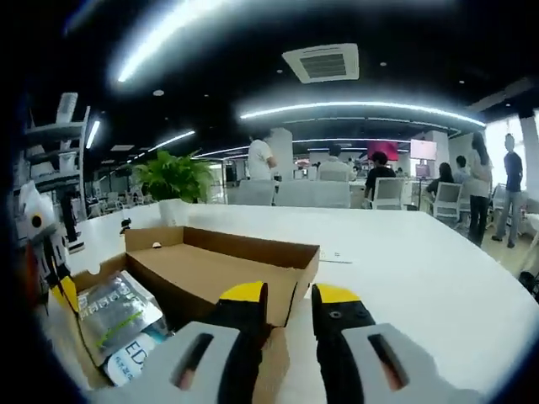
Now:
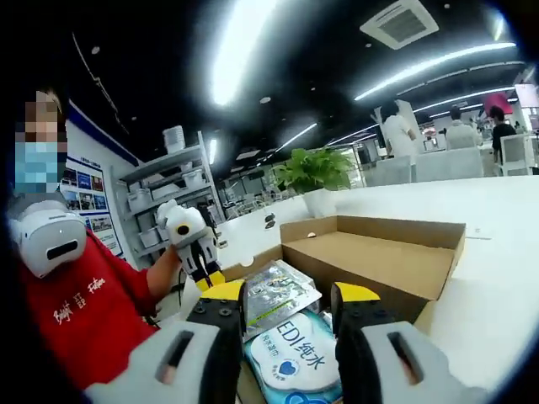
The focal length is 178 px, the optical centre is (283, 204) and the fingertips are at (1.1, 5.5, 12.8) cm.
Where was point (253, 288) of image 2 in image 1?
[100, 301]
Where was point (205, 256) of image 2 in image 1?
[55, 257]
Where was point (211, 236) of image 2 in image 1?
[61, 233]
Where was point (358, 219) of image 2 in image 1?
[207, 232]
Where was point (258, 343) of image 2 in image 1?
[113, 365]
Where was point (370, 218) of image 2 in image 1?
[220, 233]
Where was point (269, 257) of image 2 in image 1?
[115, 267]
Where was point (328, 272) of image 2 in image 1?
[166, 288]
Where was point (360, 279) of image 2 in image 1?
[198, 297]
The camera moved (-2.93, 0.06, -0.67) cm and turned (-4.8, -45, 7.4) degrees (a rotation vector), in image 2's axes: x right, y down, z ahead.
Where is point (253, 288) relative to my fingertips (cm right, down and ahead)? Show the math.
In image 1: (100, 301)
Lens distortion: too large to triangulate
Depth by eye: about 24.7 cm
Right of the camera: about -4.6 cm
Down from the camera: about 12.8 cm
Offset = (right, down, depth) - fingertips = (-4.6, 12.8, 24.7) - (1.1, 5.5, 12.8) = (-5.7, 7.3, 11.9) cm
Between the fingers? no
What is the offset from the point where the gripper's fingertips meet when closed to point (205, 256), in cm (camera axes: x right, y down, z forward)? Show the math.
In image 1: (55, 257)
Lens distortion: too large to triangulate
Depth by eye: about 27.6 cm
Right of the camera: about -13.6 cm
Down from the camera: about 9.0 cm
Offset = (right, down, depth) - fingertips = (-13.6, 9.0, 27.6) - (1.1, 5.5, 12.8) = (-14.7, 3.5, 14.8) cm
Between the fingers? no
